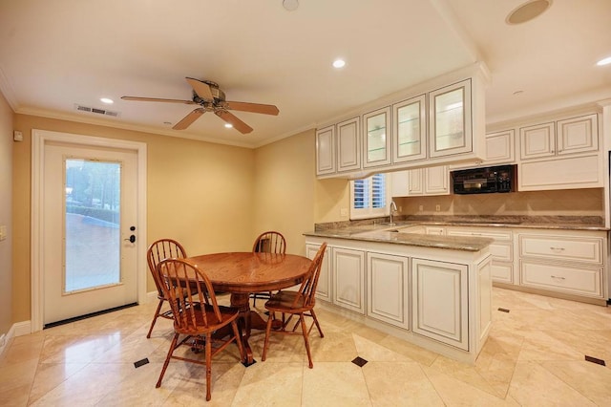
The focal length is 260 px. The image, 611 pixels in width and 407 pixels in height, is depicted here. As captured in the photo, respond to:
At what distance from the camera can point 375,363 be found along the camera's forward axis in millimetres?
2141

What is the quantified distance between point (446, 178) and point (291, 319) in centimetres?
351

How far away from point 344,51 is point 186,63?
1.24m

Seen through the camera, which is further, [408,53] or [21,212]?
[21,212]

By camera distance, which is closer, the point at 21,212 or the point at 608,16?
the point at 608,16

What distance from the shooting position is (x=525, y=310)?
3.10 m

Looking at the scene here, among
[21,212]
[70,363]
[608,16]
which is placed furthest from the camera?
[21,212]

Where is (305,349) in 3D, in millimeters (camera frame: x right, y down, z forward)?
(-4, 1299, 2350)

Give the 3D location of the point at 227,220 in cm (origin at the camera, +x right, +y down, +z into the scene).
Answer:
(-130, 28, 439)

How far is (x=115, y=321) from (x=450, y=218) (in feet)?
17.4

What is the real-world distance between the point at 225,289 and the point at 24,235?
2.54m

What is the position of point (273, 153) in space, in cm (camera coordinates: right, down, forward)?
(-53, -82, 433)

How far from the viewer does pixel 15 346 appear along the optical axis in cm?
252

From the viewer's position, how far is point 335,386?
1.88 meters

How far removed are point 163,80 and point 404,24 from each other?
2004 millimetres

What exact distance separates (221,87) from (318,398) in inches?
105

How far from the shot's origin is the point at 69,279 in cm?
314

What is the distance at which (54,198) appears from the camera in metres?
3.05

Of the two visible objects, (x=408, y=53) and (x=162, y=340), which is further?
(x=162, y=340)

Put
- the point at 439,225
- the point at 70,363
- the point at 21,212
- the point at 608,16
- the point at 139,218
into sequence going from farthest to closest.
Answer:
the point at 439,225, the point at 139,218, the point at 21,212, the point at 70,363, the point at 608,16

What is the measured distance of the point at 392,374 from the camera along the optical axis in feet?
6.59

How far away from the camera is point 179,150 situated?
3.90 m

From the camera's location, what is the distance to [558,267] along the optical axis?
3.40 metres
